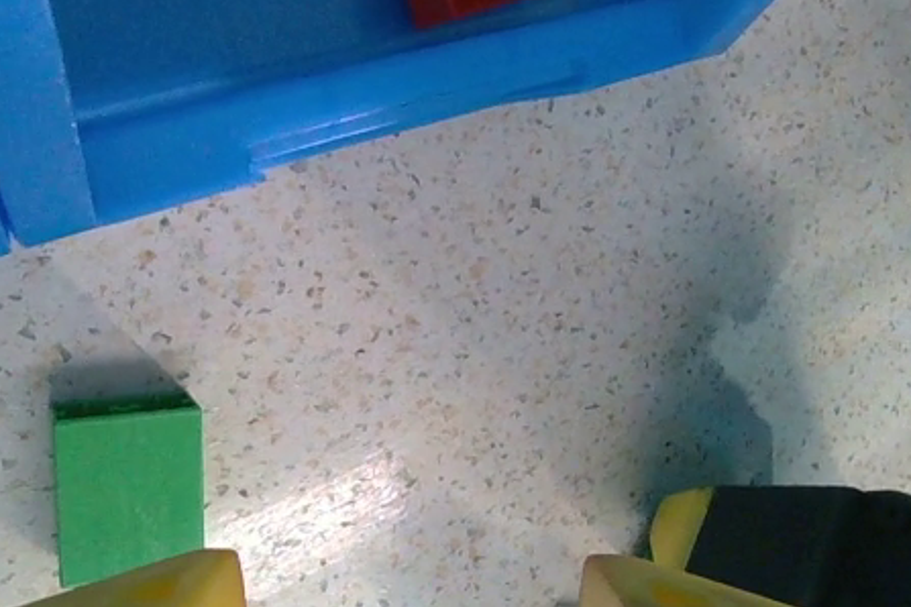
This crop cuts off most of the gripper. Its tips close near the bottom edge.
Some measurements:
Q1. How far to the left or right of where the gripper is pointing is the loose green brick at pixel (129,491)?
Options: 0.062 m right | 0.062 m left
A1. 0.062 m left

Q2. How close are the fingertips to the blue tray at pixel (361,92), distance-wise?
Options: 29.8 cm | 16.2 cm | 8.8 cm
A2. 8.8 cm

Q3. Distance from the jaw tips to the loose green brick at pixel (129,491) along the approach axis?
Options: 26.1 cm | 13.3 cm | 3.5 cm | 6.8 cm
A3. 6.8 cm

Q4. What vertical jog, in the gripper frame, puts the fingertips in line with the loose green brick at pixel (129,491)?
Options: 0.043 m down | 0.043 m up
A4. 0.043 m down

